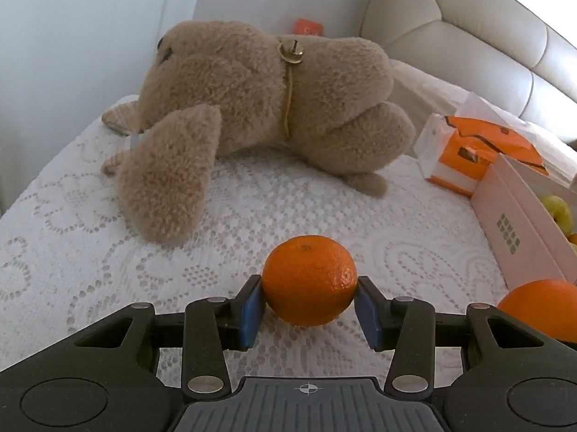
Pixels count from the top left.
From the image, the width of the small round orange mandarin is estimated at 4 cm.
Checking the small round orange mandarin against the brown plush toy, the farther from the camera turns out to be the brown plush toy.
